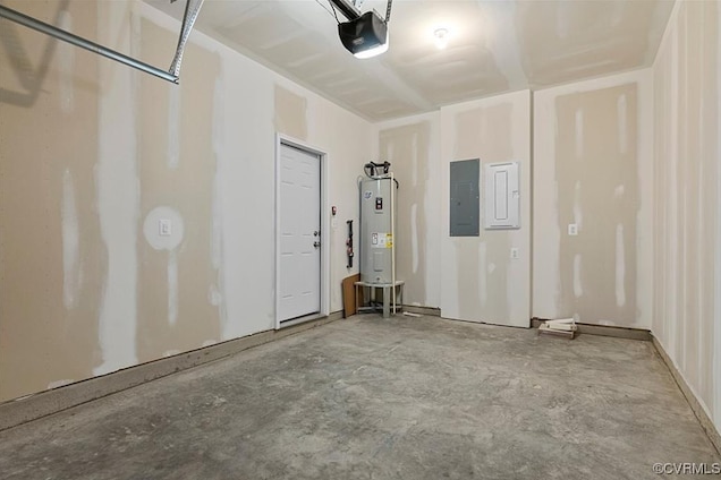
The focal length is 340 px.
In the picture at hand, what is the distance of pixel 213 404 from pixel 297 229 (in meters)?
2.43

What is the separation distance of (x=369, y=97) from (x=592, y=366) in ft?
13.3

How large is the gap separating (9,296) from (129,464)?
130cm

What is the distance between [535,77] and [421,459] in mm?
4264

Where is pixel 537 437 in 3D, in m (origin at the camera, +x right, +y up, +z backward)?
(1.00, -1.11, -1.92)

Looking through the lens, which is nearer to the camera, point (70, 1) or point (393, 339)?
point (70, 1)

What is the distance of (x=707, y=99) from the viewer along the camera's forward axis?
2000mm

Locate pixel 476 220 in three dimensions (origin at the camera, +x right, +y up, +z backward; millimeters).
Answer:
(1613, 278, -4732)

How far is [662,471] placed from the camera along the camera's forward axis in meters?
1.63

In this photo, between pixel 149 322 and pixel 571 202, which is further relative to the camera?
pixel 571 202

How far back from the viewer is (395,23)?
304 centimetres

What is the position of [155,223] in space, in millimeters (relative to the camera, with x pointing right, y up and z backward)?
(-1683, 136, -2794)

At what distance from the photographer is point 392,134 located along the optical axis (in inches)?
220

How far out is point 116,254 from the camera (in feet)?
8.35

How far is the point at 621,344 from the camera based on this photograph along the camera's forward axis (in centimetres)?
368

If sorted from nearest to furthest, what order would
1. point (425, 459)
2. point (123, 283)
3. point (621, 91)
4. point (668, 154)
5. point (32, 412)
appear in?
point (425, 459)
point (32, 412)
point (123, 283)
point (668, 154)
point (621, 91)

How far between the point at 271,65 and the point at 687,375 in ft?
15.0

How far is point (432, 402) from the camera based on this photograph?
7.71ft

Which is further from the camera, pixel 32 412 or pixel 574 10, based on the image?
pixel 574 10

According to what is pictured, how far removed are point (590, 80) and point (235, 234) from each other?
453 centimetres

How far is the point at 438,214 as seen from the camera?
5169 millimetres

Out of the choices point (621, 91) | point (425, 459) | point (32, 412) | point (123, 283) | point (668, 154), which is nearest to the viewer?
point (425, 459)

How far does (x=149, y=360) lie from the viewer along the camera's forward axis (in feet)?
8.94
